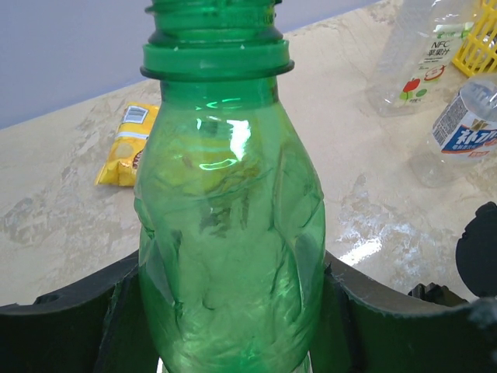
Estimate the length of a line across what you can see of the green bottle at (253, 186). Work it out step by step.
Actual size: about 5.3 cm
Edges: (134, 186), (321, 186)
Apparent size = 321 - 134 = 187 px
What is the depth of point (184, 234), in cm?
7.3
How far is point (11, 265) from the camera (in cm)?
39.5
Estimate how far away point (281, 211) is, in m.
0.077
